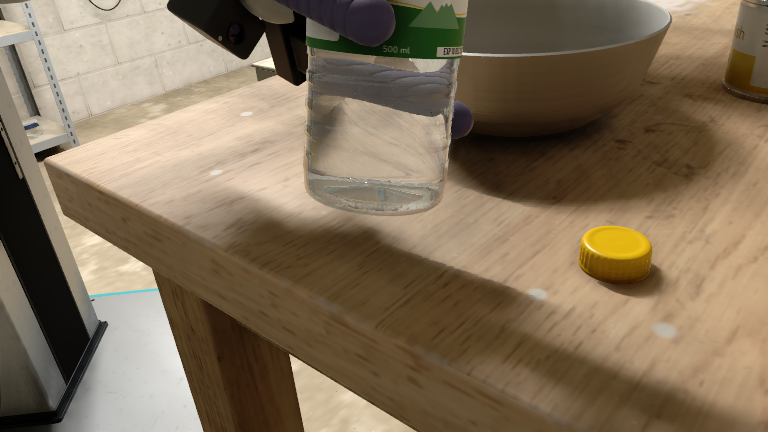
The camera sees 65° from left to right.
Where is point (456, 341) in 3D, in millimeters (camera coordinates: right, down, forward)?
(29, 51, 246)

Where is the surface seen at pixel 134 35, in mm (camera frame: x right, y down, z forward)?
(-1362, -985, 3310)

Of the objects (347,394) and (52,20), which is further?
(52,20)

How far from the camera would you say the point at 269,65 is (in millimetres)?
3144

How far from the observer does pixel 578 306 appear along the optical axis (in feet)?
0.85

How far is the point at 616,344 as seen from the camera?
0.781 ft

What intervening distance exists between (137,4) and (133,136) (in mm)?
3209

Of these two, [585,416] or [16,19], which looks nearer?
[585,416]

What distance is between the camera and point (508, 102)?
37.0 centimetres

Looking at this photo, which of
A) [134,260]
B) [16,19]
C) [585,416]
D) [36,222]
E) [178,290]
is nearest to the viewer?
[585,416]

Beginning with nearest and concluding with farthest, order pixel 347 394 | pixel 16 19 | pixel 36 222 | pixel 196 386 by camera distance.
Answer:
pixel 196 386 < pixel 36 222 < pixel 347 394 < pixel 16 19

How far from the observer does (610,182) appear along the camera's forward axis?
0.35 meters

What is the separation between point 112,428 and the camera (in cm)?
102.8

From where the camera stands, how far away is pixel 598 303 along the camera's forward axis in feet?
0.85

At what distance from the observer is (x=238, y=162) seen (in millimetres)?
418

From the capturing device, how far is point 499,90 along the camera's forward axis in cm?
36.5

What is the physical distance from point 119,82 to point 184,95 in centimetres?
34.6

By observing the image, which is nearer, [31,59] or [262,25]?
[262,25]

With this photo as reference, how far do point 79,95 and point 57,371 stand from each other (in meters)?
2.50

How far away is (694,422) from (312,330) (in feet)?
0.54

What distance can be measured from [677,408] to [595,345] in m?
0.04

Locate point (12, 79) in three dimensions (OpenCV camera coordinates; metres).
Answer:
(-1.785, -0.656, 2.914)

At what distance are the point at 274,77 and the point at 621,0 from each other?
315 millimetres
